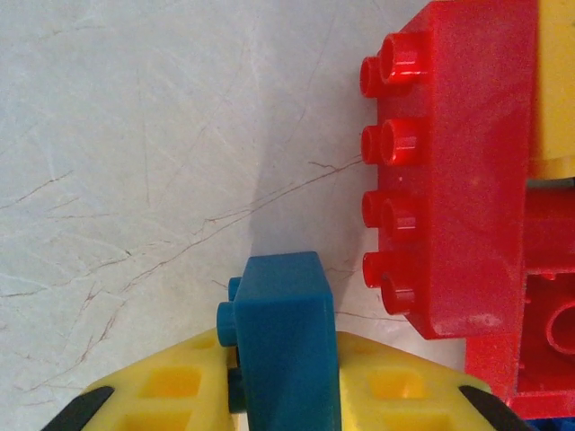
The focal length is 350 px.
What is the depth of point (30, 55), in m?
0.086
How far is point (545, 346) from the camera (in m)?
0.083
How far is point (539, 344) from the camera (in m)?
0.082
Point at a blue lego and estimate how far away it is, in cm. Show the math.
Location: (278, 319)
Edge pixels: (238, 348), (335, 340)
Size in pixels = √((335 − 238)² + (348 − 340)²) = 97 px
Physical size ≈ 1.9 cm
Depth = focal length × physical size / size in pixels = 350 × 1.9 / 97 = 6.9 cm
